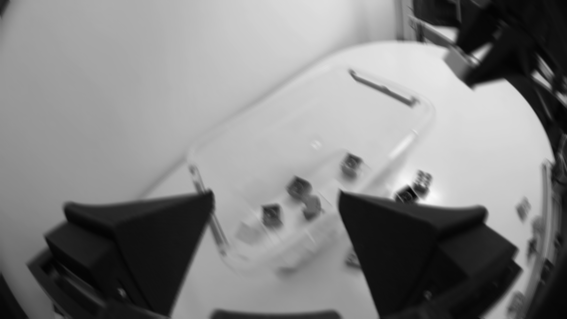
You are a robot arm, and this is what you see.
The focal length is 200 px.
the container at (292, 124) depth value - 31.5 centimeters.
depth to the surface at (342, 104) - 34.0 centimeters.
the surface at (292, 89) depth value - 29.1 centimeters.
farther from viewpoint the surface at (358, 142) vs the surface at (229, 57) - The surface at (229, 57).
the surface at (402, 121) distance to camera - 24.1 centimeters.
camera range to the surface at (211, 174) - 27.0 centimeters.
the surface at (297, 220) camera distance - 32.7 centimeters.
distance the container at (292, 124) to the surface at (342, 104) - 10.4 centimeters.
